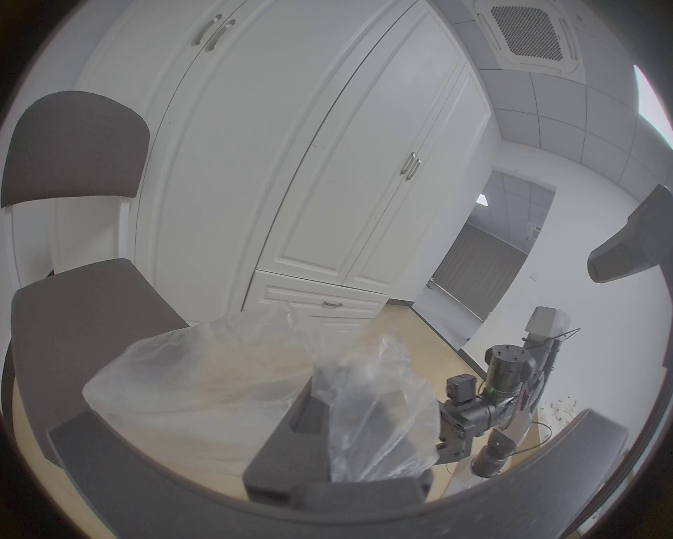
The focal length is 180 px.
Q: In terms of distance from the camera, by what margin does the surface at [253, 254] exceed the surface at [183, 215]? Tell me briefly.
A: 17 centimeters more distance.
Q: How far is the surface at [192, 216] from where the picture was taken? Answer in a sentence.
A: The camera is 42 centimeters from the surface at [192, 216].
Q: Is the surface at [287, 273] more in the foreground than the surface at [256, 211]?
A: no
